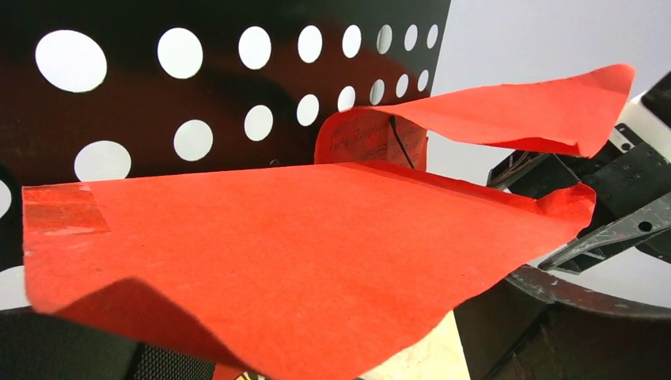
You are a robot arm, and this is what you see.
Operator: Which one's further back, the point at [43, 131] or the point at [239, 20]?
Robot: the point at [239, 20]
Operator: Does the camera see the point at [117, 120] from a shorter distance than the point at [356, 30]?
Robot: yes
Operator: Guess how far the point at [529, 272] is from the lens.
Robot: 9.3 centimeters
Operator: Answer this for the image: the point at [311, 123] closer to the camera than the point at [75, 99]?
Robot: no
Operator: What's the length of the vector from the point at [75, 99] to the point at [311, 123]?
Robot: 14.2 centimeters
